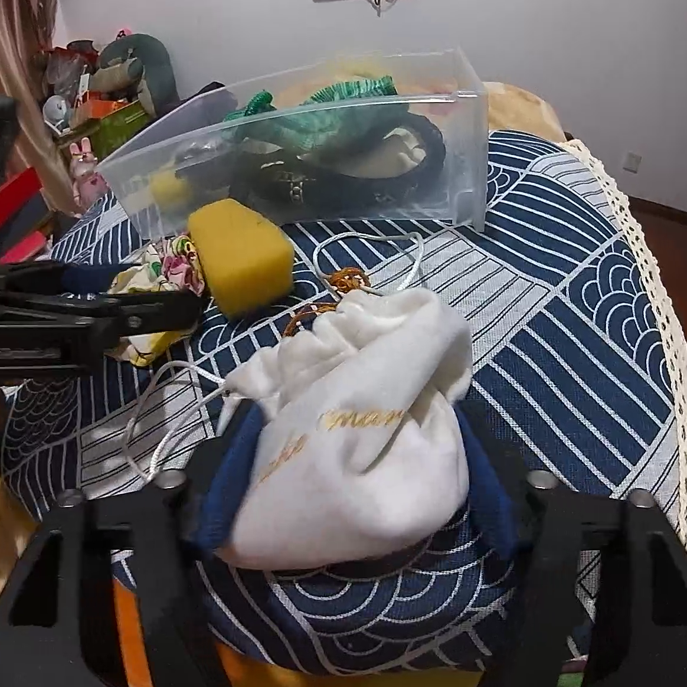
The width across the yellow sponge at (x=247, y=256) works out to 4.0 centimetres.
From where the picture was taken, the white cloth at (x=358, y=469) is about 7.9 centimetres away.
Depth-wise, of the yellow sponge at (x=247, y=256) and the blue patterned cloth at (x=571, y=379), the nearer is the blue patterned cloth.
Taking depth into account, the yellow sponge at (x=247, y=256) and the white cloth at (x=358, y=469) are 10.6 centimetres apart.
